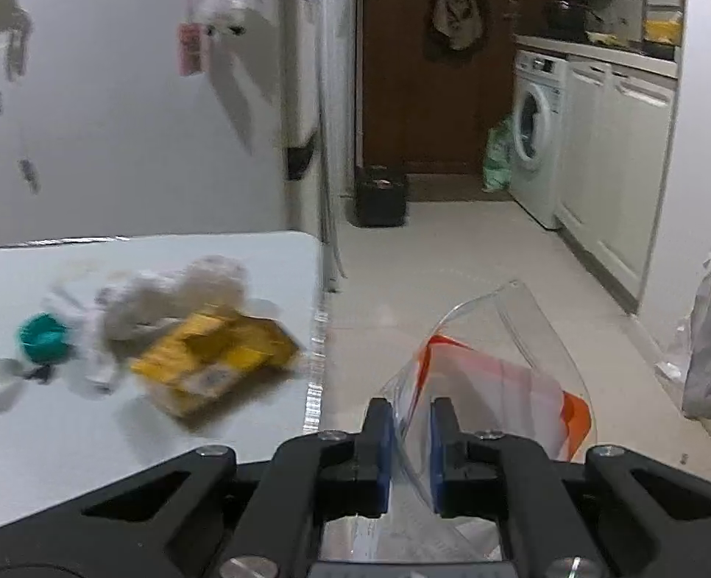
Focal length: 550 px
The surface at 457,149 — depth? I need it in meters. 3.13
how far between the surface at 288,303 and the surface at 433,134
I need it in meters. 2.83
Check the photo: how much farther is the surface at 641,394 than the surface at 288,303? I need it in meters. 0.99
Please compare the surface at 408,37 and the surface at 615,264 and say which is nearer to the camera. surface at 615,264
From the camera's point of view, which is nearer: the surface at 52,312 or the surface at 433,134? surface at 52,312
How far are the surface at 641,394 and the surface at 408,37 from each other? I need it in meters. 2.26
